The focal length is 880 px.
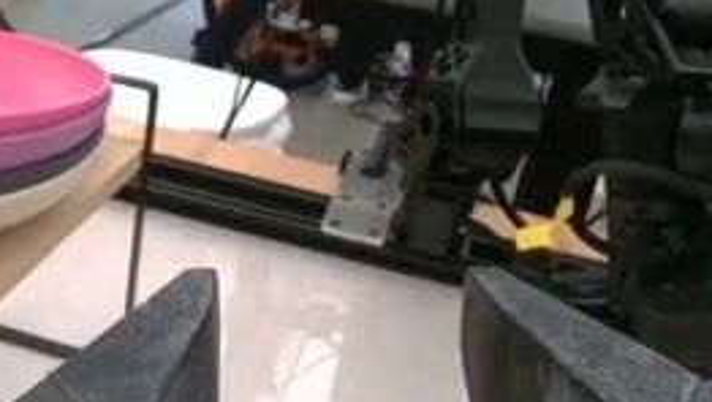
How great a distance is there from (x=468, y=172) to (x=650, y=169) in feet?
0.742

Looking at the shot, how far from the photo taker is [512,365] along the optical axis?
0.298 feet

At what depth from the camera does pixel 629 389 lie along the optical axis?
7.5cm

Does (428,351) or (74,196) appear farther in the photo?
(428,351)

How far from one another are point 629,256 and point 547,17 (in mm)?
516

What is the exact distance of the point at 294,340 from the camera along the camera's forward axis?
1.901 ft

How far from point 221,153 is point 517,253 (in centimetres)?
27.7

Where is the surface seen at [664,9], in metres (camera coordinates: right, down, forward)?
(0.152, -0.096, 0.452)

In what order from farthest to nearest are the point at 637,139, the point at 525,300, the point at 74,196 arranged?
the point at 637,139 > the point at 74,196 > the point at 525,300

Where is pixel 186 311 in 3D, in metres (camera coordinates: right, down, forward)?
(-0.018, 0.011, 0.091)

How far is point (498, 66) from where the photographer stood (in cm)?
64.1

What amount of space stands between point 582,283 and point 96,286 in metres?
0.364

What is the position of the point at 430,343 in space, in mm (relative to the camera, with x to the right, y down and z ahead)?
(49, 97, 611)

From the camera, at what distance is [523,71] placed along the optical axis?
64.8cm

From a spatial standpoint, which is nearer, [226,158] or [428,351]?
[428,351]

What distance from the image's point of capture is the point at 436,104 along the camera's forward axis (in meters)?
0.661

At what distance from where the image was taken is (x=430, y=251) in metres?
0.689

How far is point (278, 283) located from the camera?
63.9 cm

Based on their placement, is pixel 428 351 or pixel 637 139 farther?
pixel 428 351

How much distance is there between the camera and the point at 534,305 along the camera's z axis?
94 millimetres

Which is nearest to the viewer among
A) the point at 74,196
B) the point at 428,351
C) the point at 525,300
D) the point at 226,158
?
the point at 525,300

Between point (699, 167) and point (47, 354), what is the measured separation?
1.218ft
